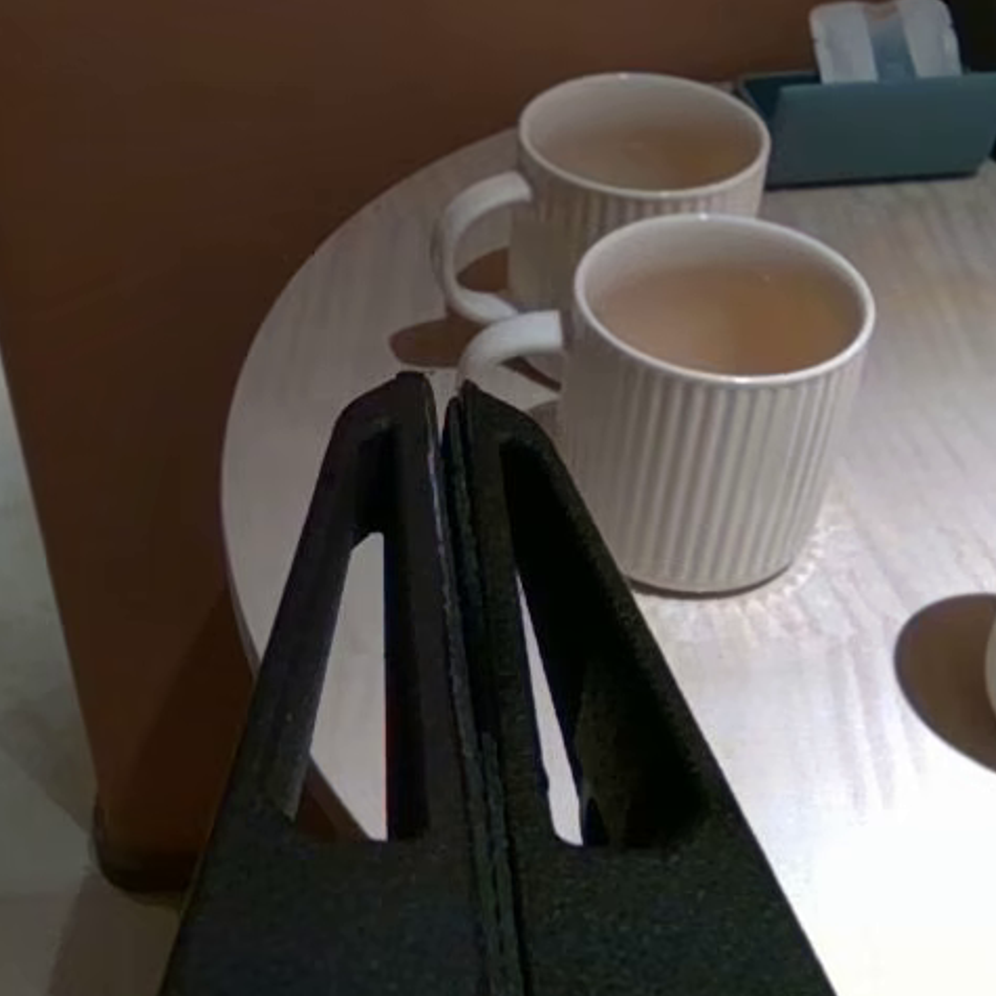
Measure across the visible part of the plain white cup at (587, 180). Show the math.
True size ≈ 13.9 cm
Opposite edges: (431, 252), (749, 106)
Size in the image = √((749 − 431)² + (252 − 106)²) = 350 px
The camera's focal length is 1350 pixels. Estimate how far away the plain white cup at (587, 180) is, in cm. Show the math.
Distance = focal length × true size ÷ size in the image = 1350 × 13.9 ÷ 350 = 53.6 cm
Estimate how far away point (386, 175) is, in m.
0.767
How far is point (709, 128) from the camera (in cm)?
52.9
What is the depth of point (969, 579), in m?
0.465
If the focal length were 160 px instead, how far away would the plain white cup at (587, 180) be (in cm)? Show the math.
Distance = focal length × true size ÷ size in the image = 160 × 13.9 ÷ 350 = 6.4 cm
